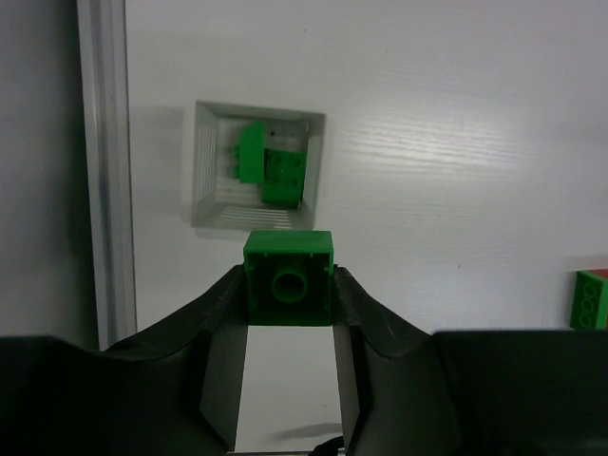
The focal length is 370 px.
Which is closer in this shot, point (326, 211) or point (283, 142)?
point (283, 142)

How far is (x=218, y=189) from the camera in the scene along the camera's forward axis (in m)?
0.317

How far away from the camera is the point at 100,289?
33.7 cm

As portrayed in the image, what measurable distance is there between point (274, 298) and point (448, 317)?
28.4cm

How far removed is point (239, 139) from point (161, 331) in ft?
0.814

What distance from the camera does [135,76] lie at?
296 mm

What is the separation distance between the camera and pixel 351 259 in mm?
348

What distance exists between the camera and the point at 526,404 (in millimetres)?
30

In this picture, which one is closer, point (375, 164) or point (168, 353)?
point (168, 353)

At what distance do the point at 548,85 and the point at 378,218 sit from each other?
0.193m

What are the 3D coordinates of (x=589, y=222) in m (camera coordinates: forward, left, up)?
(0.363, -0.278, 0.005)

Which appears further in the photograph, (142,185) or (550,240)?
(550,240)

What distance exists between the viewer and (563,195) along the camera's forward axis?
35.5 cm

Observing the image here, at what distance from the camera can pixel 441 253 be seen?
0.355m

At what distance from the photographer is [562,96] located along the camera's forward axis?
1.095ft

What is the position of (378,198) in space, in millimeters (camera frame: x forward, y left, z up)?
(337, -64, 27)

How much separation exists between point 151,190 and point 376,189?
19.6 cm
